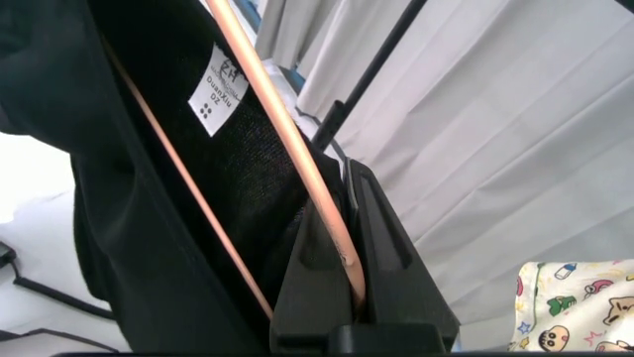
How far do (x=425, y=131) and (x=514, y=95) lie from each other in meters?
0.356

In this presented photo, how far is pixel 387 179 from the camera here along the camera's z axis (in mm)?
1521

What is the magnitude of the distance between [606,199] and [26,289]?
1661 mm

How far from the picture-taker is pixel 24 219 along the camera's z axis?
3.071 ft

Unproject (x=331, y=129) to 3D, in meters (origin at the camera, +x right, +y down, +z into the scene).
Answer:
(0.034, -0.106, 0.693)

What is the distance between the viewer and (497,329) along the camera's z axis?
1.209 meters

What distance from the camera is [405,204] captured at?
149.9 cm

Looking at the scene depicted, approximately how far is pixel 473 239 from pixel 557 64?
0.681 metres

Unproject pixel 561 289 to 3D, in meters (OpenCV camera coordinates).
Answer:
(0.436, 0.196, 0.561)

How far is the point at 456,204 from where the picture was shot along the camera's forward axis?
4.283ft

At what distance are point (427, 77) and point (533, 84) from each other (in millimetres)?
387

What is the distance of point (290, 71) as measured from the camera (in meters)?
1.896

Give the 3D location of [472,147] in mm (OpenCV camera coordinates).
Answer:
(596, -120, 1217)

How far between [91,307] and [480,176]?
1355 mm

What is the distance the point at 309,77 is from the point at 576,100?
111.7cm

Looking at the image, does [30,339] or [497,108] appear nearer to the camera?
[30,339]

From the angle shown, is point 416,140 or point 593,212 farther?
point 416,140

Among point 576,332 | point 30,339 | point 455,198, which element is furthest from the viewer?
point 455,198

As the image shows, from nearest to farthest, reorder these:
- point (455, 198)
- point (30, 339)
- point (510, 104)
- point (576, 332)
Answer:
point (576, 332), point (30, 339), point (510, 104), point (455, 198)

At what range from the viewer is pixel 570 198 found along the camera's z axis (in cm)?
100.9

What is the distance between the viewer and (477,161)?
47.67 inches

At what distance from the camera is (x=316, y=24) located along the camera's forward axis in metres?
1.681

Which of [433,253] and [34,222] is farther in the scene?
[433,253]
